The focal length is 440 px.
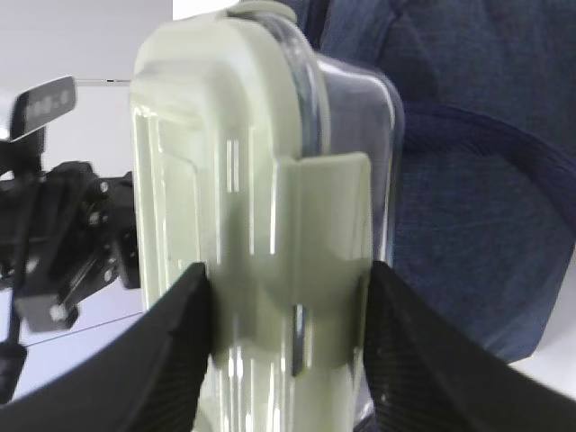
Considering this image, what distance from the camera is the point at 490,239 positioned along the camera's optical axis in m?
0.19

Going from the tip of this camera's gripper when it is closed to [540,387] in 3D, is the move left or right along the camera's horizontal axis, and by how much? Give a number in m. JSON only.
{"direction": "right", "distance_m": 0.039}

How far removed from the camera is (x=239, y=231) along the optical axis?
9.7cm

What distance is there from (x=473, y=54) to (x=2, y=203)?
0.784 ft

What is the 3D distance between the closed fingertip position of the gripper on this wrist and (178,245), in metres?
0.04

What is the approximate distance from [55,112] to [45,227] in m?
0.07

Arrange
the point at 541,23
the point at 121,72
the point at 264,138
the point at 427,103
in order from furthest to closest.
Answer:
the point at 121,72 > the point at 541,23 > the point at 427,103 > the point at 264,138

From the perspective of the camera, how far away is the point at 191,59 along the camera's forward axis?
0.353ft

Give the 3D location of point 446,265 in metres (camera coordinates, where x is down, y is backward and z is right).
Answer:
(0.027, -0.183, 0.065)

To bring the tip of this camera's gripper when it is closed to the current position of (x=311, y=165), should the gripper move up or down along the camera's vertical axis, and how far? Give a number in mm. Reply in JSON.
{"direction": "up", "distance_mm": 32}

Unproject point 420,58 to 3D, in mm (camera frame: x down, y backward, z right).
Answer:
(-48, -151, 45)

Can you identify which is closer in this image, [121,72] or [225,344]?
[225,344]

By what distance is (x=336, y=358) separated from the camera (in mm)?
103

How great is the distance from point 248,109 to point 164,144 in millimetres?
50

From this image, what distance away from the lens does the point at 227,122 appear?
9.3cm

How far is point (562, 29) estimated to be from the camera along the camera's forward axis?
0.21 metres

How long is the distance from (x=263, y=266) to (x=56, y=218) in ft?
0.60

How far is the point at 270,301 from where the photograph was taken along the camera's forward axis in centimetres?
9.6

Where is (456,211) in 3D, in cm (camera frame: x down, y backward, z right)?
(0.5, -17.5, 6.6)

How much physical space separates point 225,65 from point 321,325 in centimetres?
6.1

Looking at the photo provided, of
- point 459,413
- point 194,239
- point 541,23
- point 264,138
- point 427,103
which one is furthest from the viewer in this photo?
point 541,23

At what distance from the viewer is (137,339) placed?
8.2cm

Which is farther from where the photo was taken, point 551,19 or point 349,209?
point 551,19

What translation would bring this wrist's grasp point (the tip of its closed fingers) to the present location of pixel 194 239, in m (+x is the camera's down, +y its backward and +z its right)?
(-0.014, -0.002, -0.025)

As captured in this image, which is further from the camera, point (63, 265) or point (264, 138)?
point (63, 265)

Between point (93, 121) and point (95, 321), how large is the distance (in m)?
0.64

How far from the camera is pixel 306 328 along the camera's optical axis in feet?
0.32
